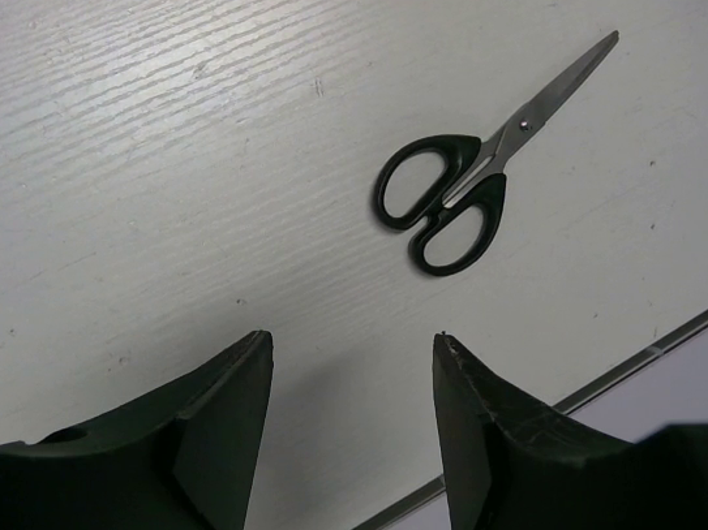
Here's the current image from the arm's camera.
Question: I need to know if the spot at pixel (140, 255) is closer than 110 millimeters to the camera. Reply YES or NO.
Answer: NO.

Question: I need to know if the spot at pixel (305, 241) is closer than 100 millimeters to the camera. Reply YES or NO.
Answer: NO.

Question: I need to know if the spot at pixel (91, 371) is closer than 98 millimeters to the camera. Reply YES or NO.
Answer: NO.

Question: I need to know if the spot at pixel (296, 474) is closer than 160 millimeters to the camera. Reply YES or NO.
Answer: NO.

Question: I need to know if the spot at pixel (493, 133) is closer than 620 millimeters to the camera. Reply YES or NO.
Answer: YES.

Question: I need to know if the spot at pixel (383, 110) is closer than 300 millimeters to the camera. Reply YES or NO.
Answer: YES.

